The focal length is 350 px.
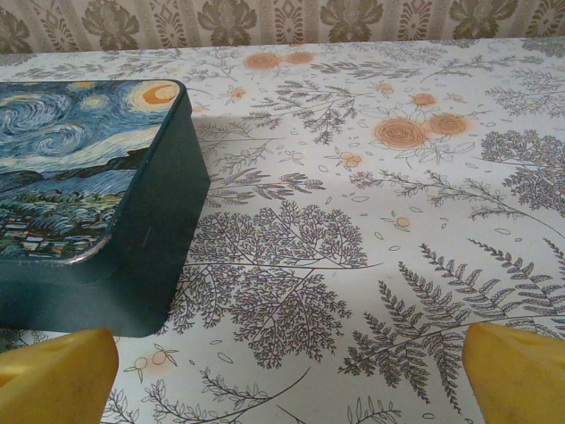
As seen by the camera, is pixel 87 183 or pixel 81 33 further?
pixel 81 33

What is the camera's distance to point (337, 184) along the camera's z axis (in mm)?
245

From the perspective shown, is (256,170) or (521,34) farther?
(521,34)

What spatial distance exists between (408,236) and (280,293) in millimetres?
85

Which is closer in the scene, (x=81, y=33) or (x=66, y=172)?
(x=66, y=172)

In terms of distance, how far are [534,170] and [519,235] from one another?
0.218 ft

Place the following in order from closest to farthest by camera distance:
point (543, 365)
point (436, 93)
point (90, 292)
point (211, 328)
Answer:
point (543, 365)
point (90, 292)
point (211, 328)
point (436, 93)

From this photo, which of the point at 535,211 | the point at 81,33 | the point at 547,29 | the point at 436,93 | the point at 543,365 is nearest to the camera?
the point at 543,365

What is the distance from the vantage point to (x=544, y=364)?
0.067 metres

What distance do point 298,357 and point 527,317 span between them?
0.117m

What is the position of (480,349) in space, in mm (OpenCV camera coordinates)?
(50, 35, 86)

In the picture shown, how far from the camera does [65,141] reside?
0.171 meters

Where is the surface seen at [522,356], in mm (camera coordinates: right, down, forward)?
(50, 30, 72)

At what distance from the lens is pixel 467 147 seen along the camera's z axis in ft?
0.858

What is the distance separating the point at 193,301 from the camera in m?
0.193

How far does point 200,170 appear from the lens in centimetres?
23.1

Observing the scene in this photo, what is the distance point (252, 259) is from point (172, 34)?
0.339m

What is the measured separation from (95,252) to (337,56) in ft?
1.085

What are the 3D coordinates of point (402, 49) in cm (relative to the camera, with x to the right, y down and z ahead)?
(13.0, -17.6, 37.4)

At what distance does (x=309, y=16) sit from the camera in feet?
1.288

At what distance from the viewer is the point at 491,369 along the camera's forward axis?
0.269 ft

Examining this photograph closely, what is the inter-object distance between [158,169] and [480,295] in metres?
0.178

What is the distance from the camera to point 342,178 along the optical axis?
248mm
